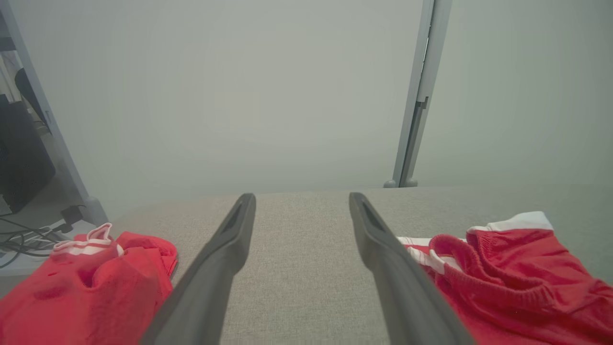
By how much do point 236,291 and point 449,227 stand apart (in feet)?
0.980

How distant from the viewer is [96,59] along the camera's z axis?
1.751ft

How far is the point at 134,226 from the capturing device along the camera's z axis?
0.373 meters

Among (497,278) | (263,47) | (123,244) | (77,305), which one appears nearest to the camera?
(77,305)

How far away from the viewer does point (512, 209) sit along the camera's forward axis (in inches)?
15.16

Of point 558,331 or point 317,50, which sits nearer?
point 558,331

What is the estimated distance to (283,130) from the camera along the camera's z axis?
66.1 cm

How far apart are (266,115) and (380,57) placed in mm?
336

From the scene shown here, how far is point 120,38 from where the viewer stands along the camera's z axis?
0.523m

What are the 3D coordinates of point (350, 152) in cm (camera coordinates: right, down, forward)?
(13.4, -4.2, 70.9)

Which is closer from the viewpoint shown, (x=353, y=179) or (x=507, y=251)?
(x=507, y=251)

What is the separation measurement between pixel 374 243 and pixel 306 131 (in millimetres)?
606

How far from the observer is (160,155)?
0.654 m

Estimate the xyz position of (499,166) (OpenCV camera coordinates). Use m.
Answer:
(0.646, 0.001, 0.768)

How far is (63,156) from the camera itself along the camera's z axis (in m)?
0.616

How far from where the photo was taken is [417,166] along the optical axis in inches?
29.89

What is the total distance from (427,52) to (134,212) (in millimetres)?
770
